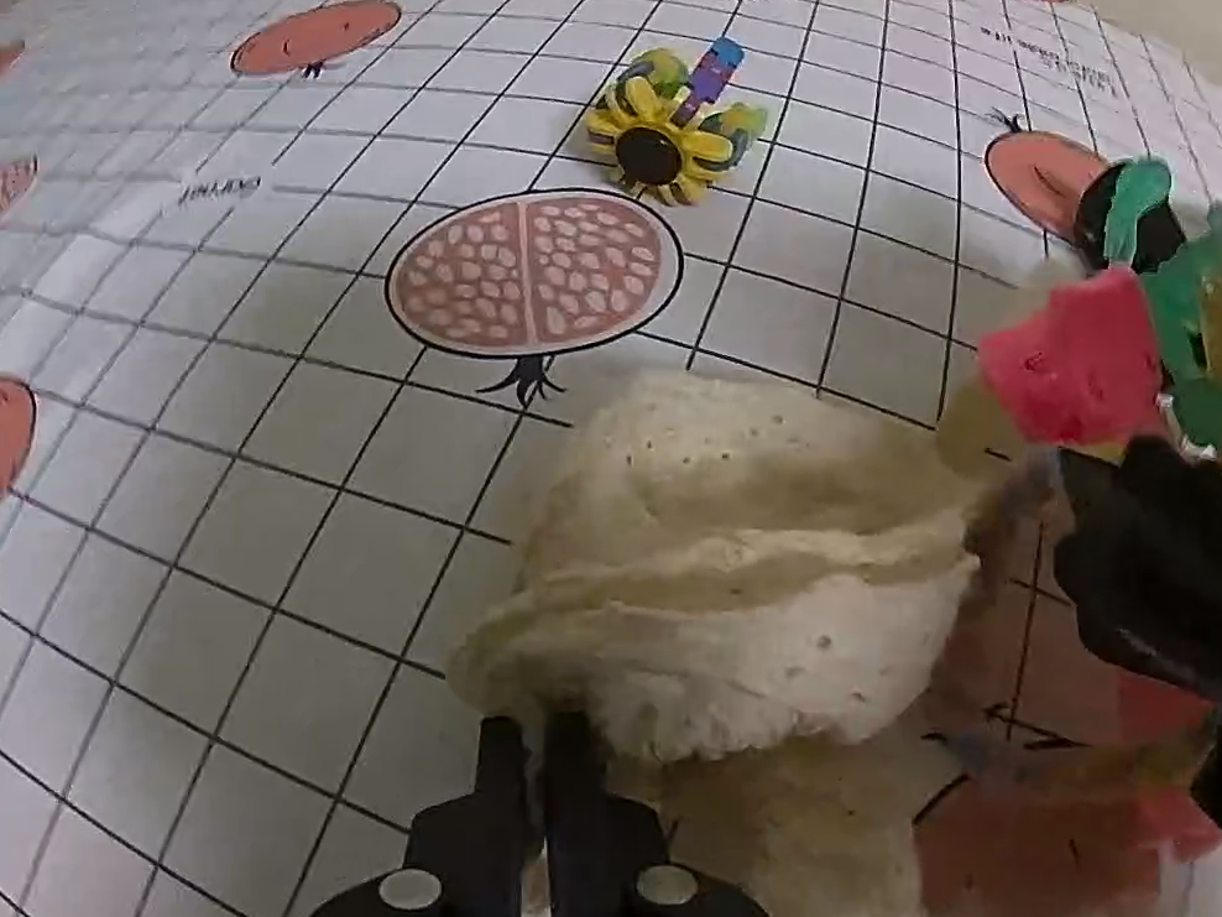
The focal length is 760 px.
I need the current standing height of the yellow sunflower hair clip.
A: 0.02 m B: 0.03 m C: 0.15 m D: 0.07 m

B

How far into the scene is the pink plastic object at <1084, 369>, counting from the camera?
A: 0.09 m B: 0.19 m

A

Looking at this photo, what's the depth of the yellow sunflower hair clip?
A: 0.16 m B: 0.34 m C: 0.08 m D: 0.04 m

A

